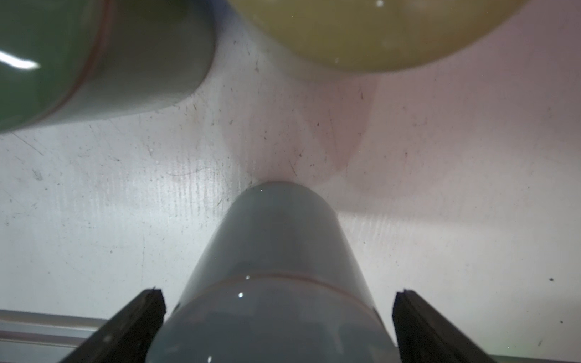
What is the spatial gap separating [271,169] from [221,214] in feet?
0.14

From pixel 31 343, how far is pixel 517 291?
359 mm

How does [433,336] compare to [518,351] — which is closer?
[433,336]

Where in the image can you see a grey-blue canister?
[278, 236]

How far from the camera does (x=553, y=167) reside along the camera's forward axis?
0.14 m

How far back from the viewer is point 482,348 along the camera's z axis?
19.0cm

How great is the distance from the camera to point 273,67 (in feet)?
0.42

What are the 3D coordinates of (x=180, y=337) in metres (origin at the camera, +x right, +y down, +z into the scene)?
(-0.031, 0.041, 0.069)

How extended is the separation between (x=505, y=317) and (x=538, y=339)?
4.5 cm

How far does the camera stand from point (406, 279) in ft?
0.55

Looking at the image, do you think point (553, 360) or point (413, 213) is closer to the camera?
point (413, 213)

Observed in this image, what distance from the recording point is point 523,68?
0.13 meters

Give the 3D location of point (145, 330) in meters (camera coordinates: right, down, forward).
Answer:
(-0.050, 0.048, 0.084)

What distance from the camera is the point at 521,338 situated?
192 mm

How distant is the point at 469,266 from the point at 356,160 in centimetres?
10.5

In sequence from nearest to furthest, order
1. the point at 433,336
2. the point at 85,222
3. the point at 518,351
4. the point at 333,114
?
the point at 433,336
the point at 333,114
the point at 85,222
the point at 518,351

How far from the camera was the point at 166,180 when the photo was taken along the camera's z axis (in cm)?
14.6

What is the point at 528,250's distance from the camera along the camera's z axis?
0.16 meters
